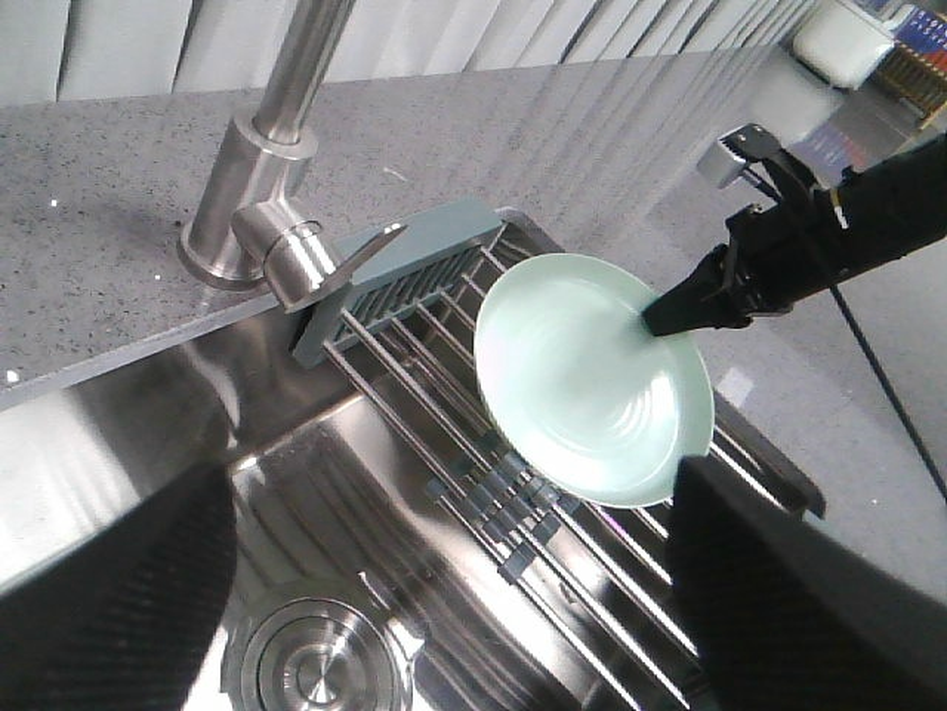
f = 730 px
tool tip to the plate located at <585, 378> along axis	33.6 centimetres
the plate located at <585, 378> horizontal offset from tool tip	right: 9.1 centimetres
